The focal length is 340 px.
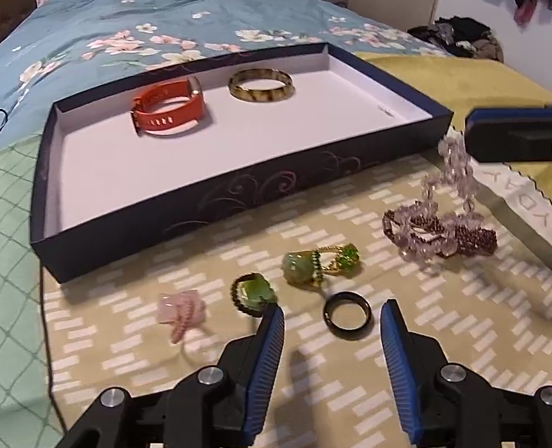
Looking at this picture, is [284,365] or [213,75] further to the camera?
[213,75]

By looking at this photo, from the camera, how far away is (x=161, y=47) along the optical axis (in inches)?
23.36

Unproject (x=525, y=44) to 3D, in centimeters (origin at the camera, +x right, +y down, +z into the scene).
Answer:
(120.7, -92.7, 116.4)

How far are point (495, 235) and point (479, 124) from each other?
0.310ft

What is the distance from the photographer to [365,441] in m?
0.11

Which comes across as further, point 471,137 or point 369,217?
point 369,217

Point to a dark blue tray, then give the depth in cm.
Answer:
(241,196), 18.5 cm

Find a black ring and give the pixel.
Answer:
[348,316]

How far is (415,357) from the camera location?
0.08 m

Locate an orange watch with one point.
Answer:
(167, 111)

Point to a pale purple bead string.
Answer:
(458, 179)

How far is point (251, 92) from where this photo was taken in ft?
0.94

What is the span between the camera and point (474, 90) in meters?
0.35

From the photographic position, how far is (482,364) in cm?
12.5

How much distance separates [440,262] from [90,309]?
0.19 m

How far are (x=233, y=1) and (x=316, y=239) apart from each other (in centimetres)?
126.3

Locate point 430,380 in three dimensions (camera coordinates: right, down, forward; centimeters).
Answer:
(3.7, 3.9, 7.1)

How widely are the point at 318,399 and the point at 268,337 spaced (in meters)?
0.05

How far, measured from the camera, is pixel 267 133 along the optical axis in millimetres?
254

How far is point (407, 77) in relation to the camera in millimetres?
356

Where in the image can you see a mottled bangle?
[262, 85]
